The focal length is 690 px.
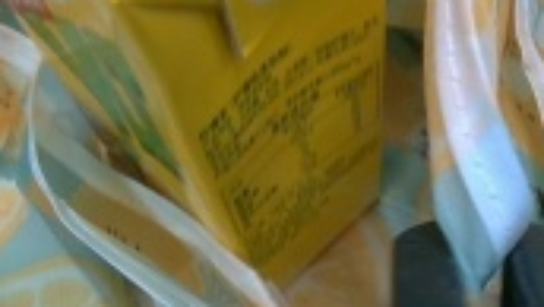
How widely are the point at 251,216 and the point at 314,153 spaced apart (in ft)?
0.055

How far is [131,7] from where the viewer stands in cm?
7.9

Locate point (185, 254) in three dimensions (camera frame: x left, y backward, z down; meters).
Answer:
(0.017, -0.147, 0.021)

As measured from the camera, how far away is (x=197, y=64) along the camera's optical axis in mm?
92

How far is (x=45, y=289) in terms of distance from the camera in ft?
0.522

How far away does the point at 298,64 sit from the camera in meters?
0.109

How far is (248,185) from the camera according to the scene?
0.397ft

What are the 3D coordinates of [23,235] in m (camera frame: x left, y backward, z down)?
(0.056, -0.172, 0.020)

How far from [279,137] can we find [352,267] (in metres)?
0.061

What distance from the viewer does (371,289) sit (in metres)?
0.165

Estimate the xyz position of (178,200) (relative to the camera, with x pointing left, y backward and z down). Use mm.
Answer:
(17, -139, 9)

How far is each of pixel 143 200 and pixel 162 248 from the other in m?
0.011

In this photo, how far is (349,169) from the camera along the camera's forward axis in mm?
147

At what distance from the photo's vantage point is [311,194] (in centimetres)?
14.1

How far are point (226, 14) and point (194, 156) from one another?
0.081ft

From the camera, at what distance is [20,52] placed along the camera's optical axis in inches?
6.92
